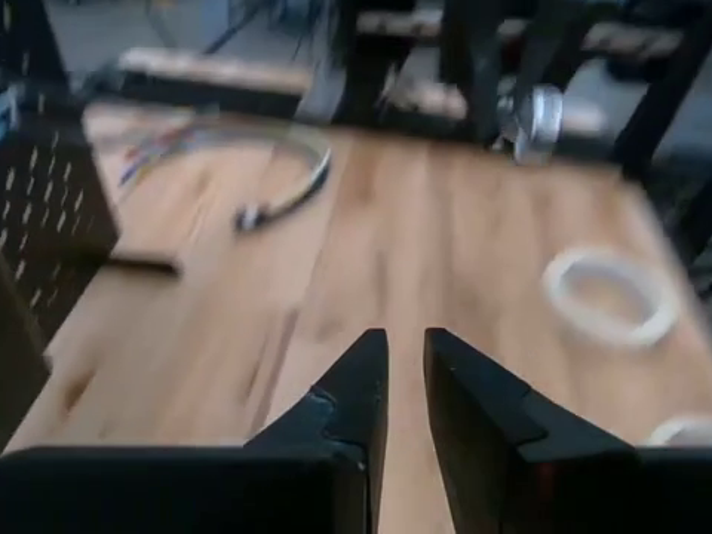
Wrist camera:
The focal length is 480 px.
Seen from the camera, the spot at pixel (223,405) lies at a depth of 344 mm.
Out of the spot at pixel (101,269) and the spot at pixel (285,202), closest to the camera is the spot at pixel (101,269).
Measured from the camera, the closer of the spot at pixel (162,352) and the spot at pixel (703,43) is the spot at pixel (162,352).
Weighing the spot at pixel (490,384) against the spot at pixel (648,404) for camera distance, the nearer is the spot at pixel (490,384).
